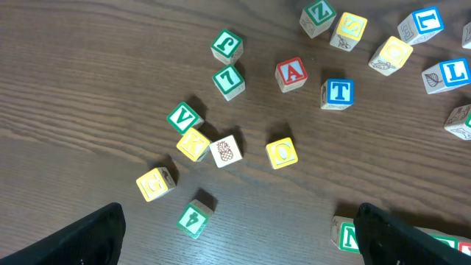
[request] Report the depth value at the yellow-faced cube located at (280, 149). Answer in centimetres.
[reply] Estimated at 27.5cm.
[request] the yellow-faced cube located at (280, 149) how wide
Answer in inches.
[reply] Around 1.2in, I'd say.
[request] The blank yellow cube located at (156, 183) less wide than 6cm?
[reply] yes
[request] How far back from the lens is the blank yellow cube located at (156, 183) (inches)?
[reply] I'd say 11.0in.
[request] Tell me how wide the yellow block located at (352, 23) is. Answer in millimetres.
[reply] Looks like 31mm.
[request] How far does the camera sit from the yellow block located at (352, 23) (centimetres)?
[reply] Roughly 28.7cm from the viewpoint.
